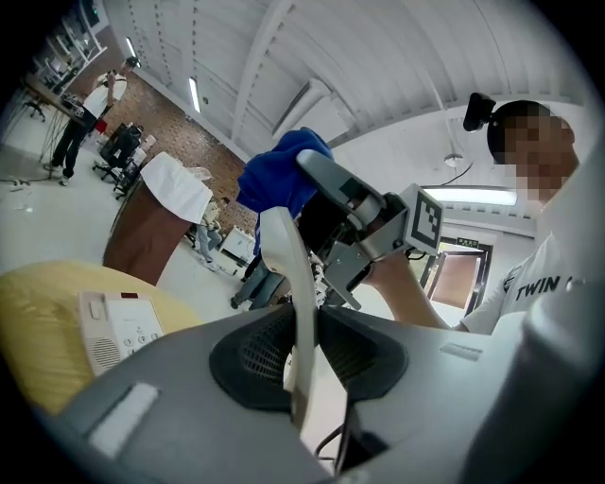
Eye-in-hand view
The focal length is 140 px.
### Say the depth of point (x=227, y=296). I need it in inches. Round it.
71 in

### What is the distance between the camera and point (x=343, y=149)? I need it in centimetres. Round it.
190 cm

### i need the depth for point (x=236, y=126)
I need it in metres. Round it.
2.80 m

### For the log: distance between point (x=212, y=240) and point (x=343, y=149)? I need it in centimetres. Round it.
275 cm

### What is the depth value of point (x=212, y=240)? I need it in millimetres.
2429 mm

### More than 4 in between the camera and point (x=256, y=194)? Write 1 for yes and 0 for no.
1

